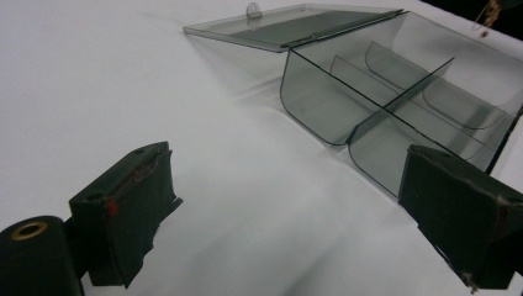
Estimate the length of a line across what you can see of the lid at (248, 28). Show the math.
Real size ≈ 15.5 cm
Edge pixels: (184, 28), (357, 28)
Apparent size = 357 − 184 = 173 px
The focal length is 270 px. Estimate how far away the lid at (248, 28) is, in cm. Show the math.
Depth = focal length × real size ÷ apparent size = 270 × 15.5 ÷ 173 = 24.2 cm
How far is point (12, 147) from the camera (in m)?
0.138
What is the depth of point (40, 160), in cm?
13.5
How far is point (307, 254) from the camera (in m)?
0.124
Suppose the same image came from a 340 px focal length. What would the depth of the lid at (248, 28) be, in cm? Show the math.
Depth = focal length × real size ÷ apparent size = 340 × 15.5 ÷ 173 = 30.5 cm
